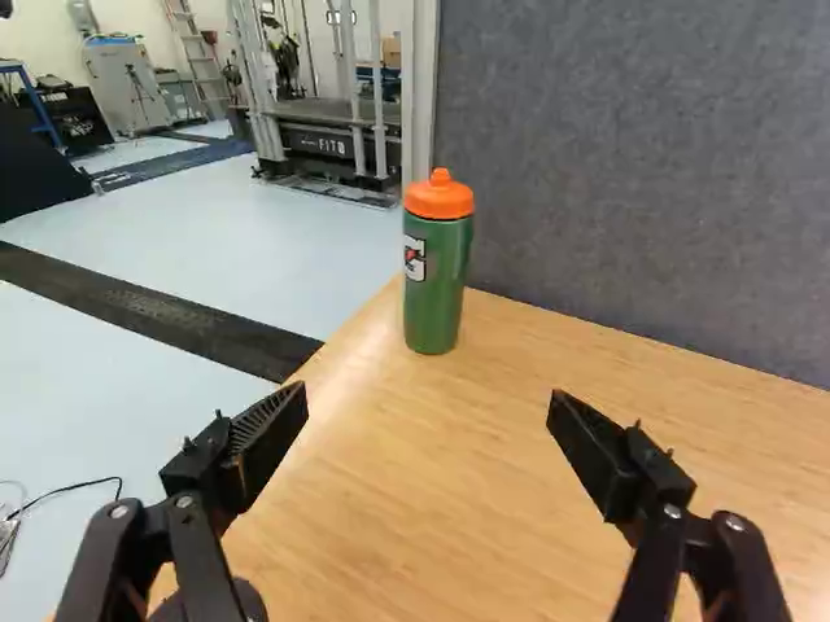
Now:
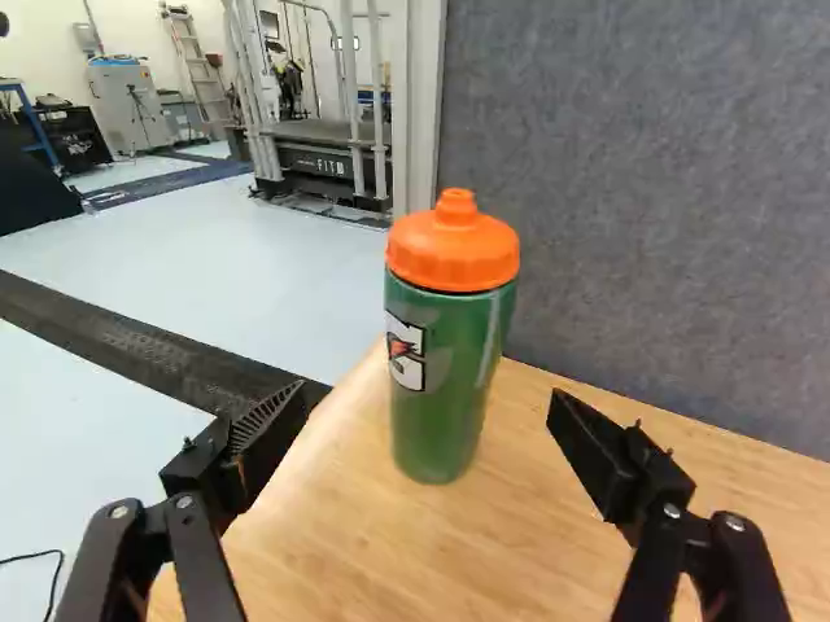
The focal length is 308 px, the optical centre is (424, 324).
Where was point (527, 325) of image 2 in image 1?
[498, 267]
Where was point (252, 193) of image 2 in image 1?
[255, 173]
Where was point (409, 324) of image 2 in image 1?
[417, 238]
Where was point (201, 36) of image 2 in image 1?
[196, 12]
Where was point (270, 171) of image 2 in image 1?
[272, 151]
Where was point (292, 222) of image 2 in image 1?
[296, 201]
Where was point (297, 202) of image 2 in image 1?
[300, 182]
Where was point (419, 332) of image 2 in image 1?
[422, 242]
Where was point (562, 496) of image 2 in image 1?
[511, 362]
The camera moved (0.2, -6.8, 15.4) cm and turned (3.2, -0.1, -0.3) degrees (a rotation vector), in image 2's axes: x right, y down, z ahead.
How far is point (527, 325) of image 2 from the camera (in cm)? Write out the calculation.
Match in image 1: (498, 267)
Lens distortion: small
Corrected for the turn = (498, 267) rotated by (-3.2, 0.1, 0.3) degrees = (498, 285)
Parallax in y = 285 - 325 = -40 px
Pixels from centre = 285 - 324 = -39 px
Depth = (focal length * move down - pixels from centre * move ahead) / parallax = (308 * (-6.8) - (-39) * 15.4) / (-40) = (-2094.4 - (-600.6)) / (-40) = -1493.8 / (-40) = 37.3 cm
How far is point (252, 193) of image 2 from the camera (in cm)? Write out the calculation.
Match in image 1: (255, 173)
Lens distortion: small
Corrected for the turn = (255, 173) rotated by (-3.2, 0.1, 0.3) degrees = (261, 193)
Parallax in x = 261 - 252 = 9 px, too small to triangulate
Depth ~ 289.2 cm
